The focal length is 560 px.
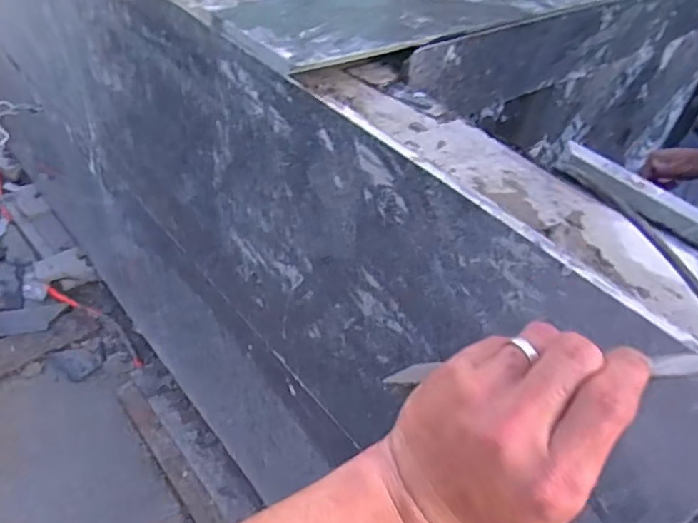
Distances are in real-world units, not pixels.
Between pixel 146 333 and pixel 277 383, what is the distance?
0.826 metres

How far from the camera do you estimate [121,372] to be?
1614 millimetres

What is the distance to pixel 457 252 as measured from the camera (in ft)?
1.756

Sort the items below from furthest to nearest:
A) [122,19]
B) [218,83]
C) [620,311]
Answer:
[122,19], [218,83], [620,311]

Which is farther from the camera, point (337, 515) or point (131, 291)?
point (131, 291)

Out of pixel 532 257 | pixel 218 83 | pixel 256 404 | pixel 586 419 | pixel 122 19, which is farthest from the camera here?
pixel 256 404

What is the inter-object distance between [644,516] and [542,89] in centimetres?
81.1

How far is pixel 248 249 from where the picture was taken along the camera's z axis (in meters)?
0.876

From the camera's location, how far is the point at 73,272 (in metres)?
1.808

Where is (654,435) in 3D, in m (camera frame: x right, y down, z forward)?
(0.241, 0.138, 0.455)

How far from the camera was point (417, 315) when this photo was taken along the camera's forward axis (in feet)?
2.027

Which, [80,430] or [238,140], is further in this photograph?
[80,430]

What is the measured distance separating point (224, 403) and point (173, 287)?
1.000 ft

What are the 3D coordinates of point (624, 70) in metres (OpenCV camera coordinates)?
(0.618, -0.430, 1.299)

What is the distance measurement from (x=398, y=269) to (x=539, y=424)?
1.315ft

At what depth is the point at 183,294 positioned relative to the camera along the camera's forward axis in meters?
1.230

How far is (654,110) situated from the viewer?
1613 mm

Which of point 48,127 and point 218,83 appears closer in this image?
point 218,83

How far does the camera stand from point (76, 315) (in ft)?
5.684

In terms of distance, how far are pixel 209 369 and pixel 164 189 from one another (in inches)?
18.47

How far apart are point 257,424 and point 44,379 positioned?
0.804 metres

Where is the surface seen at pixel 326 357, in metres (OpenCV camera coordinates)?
(-0.034, 0.140, 0.818)

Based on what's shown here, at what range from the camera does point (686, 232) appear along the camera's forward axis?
555 millimetres
